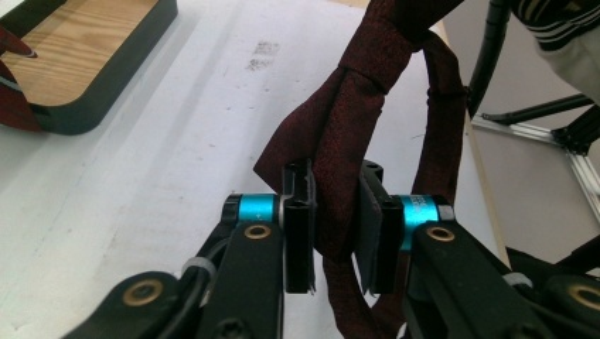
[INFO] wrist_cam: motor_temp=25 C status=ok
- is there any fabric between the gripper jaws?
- yes
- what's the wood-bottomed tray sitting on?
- the white table
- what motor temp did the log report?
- 25 C
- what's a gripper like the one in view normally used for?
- grasping and holding objects
- How much is the distance from point (239, 233) to the point located at (368, 67)? Answer in a sentence.
- The 3D distance between point (239, 233) and the point located at (368, 67) comes to 2.2 in.
